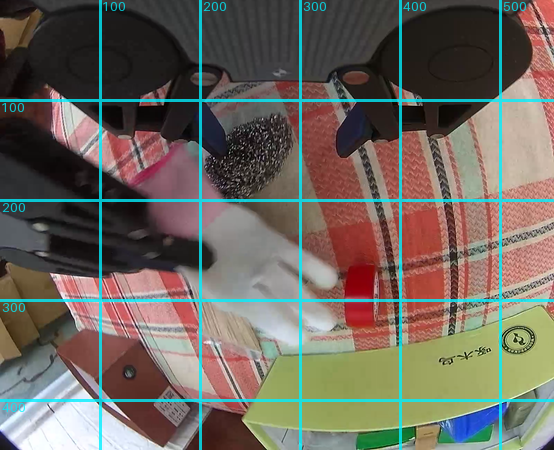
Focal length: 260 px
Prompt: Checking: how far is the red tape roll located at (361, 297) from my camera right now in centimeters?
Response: 15.0 cm

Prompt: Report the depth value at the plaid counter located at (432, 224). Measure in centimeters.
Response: 15.9 cm

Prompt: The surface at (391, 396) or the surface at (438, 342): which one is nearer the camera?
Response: the surface at (391, 396)

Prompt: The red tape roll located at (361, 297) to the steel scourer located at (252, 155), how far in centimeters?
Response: 12.1 cm

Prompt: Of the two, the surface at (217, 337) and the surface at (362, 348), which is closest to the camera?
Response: the surface at (362, 348)

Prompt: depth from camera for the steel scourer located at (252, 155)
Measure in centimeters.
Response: 18.0 cm

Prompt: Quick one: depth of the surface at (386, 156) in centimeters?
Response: 15.9 cm

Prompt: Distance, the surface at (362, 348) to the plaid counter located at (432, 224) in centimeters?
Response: 12.7 cm

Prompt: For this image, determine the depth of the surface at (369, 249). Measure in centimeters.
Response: 18.1 cm

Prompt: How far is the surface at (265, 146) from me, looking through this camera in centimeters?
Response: 17.8 cm

